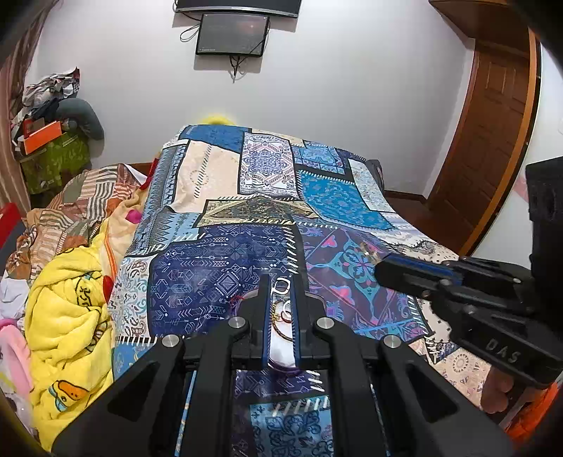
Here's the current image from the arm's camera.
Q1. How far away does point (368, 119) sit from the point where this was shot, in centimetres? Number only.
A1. 140.1

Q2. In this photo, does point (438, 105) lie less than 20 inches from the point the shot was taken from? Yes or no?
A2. no

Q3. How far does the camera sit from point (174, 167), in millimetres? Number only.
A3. 490

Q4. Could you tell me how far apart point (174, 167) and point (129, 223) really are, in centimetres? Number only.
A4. 18.2

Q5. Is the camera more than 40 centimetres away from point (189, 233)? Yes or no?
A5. no

